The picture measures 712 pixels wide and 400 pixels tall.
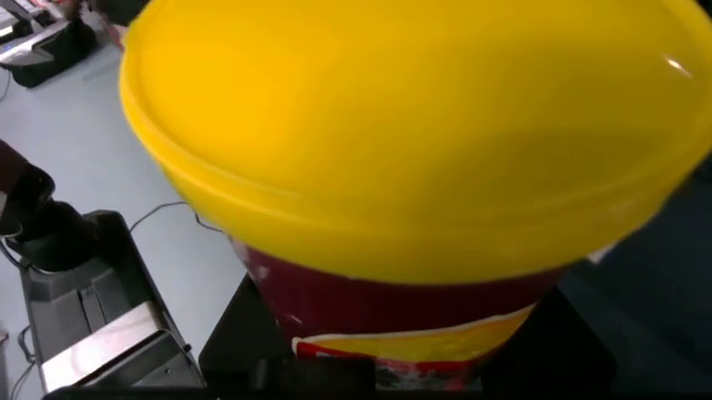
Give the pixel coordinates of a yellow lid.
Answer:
(412, 122)

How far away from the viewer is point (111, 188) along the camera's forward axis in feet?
5.83

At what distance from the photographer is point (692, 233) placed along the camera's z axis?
0.29m

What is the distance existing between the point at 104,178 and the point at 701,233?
7.103ft

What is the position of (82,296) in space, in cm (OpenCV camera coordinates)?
(-38.0, 13.4, 51.5)

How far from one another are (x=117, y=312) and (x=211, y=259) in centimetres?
102.3

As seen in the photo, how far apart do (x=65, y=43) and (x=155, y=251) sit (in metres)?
1.81

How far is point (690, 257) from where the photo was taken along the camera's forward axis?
280 millimetres

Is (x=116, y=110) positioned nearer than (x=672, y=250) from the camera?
No

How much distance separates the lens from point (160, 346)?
18.85 inches

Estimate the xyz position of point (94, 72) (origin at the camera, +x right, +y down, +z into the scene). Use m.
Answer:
(-1.669, -0.836, 2.354)

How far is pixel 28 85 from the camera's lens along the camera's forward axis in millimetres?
2386

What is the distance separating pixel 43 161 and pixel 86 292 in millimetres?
1966

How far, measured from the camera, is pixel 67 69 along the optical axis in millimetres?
2451

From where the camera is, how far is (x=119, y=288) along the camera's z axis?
1.733ft

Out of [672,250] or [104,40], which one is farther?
[104,40]

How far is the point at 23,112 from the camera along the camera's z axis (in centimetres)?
225.4

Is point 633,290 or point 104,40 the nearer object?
point 633,290
